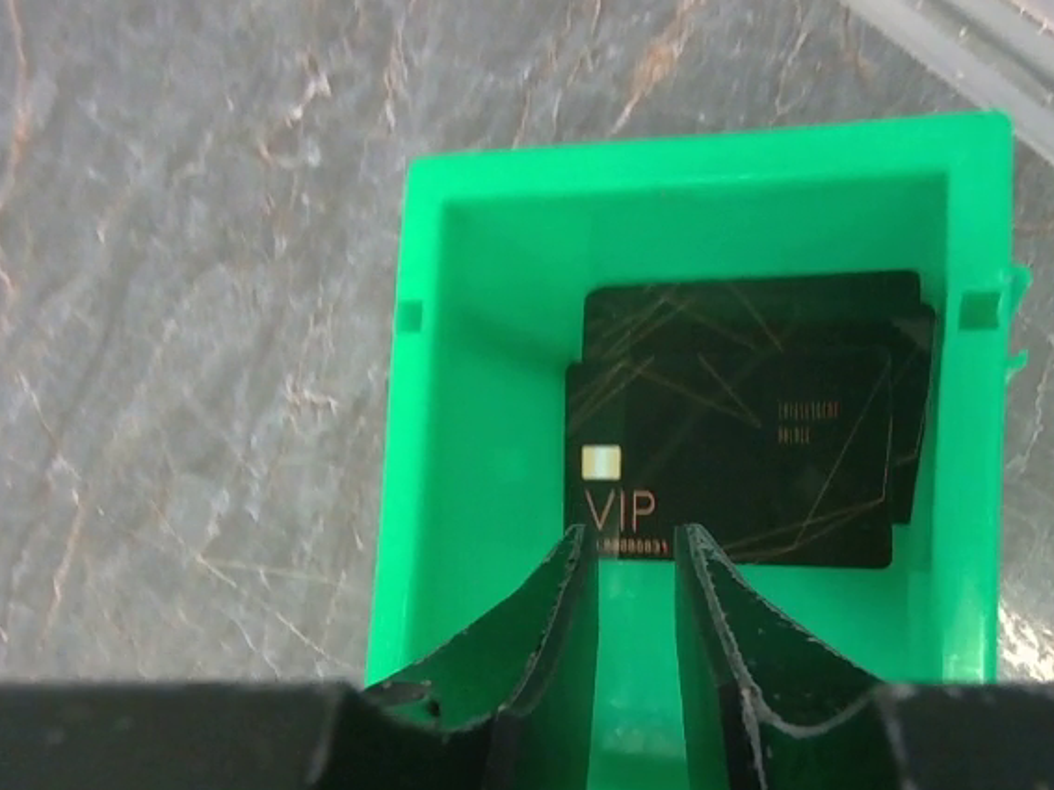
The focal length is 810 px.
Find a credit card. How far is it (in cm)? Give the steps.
Location: (725, 441)
Edges: (566, 459), (887, 459)
Apparent span = 887 - 566 = 321 px
True span ~ 8.4 cm
Depth = focal length * true span / apparent span = 810 * 8.4 / 321 = 21.2 cm
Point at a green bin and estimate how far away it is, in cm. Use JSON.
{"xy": [540, 223], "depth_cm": 17.7}
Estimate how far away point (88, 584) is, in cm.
29.5
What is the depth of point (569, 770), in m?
0.09
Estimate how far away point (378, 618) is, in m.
0.17
